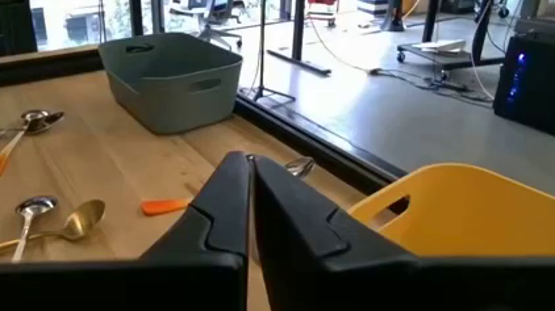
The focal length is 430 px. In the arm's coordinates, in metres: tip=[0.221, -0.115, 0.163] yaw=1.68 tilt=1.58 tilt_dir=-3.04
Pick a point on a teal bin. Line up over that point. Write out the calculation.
Teal bin: at (186, 82)
Spot straight below the gripper: below the picture
Gap right in the picture: about -0.046 m
Gap up in the picture: about 0.376 m
Picture right, in the arm's axes = (cos(yaw), sin(yaw)) = (cos(1.68), sin(1.68)) = (-0.109, 0.994)
Picture up, in the arm's axes = (-sin(yaw), cos(yaw)) = (-0.994, -0.109)
Move = gap right * picture right + gap up * picture up = -0.046 * (-0.109, 0.994) + 0.376 * (-0.994, -0.109) = (-0.369, -0.087) m
New position = tip + move = (0.221, -0.115) + (-0.369, -0.087) = (-0.148, -0.202) m
Length of the move = sqrt((-0.369)^2 + (-0.087)^2) = 0.379 m
Lined up already (within 0.02 m)? 0.379 >= 0.02, so no
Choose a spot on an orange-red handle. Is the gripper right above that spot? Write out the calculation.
Orange-red handle: at (165, 206)
Spot straight below the gripper: below the picture
Gap right in the picture: about -0.058 m
Gap up in the picture: about 0.236 m
Picture right, in the arm's axes = (cos(yaw), sin(yaw)) = (cos(1.68), sin(1.68)) = (-0.109, 0.994)
Picture up, in the arm's axes = (-sin(yaw), cos(yaw)) = (-0.994, -0.109)
Move = gap right * picture right + gap up * picture up = -0.058 * (-0.109, 0.994) + 0.236 * (-0.994, -0.109) = (-0.228, -0.083) m
New position = tip + move = (0.221, -0.115) + (-0.228, -0.083) = (-0.007, -0.198) m
Length of the move = sqrt((-0.228)^2 + (-0.083)^2) = 0.243 m
Lined up (within 0.02 m)? 0.243 >= 0.02, so no
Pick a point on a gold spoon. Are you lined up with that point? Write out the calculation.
Gold spoon: at (80, 222)
Spot straight below the gripper: below the picture
Gap right in the picture: about -0.124 m
Gap up in the picture: about 0.202 m
Picture right, in the arm's axes = (cos(yaw), sin(yaw)) = (cos(1.68), sin(1.68)) = (-0.109, 0.994)
Picture up, in the arm's axes = (-sin(yaw), cos(yaw)) = (-0.994, -0.109)
Move = gap right * picture right + gap up * picture up = -0.124 * (-0.109, 0.994) + 0.202 * (-0.994, -0.109) = (-0.187, -0.145) m
New position = tip + move = (0.221, -0.115) + (-0.187, -0.145) = (0.034, -0.260) m
Length of the move = sqrt((-0.187)^2 + (-0.145)^2) = 0.237 m
Lined up (within 0.02 m)? 0.237 >= 0.02, so no
